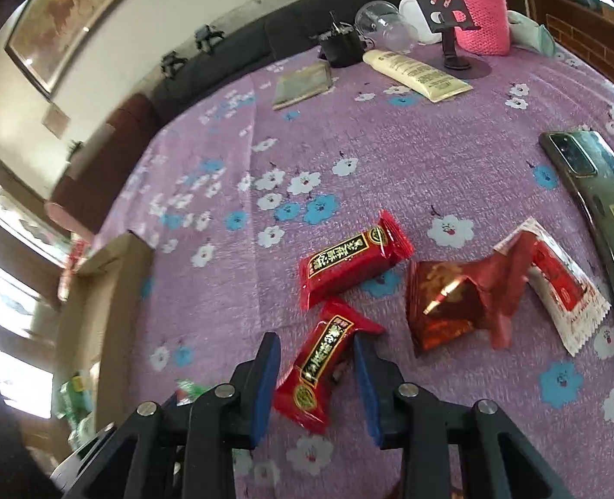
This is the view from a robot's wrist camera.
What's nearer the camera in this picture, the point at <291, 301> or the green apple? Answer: I can't tell, because I don't see any green apple.
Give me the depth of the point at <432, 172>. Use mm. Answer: 161mm
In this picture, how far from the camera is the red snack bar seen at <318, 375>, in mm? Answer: 113mm
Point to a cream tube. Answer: <418, 75>
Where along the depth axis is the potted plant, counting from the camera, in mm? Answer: I can't answer that: there isn't a potted plant in the photo.
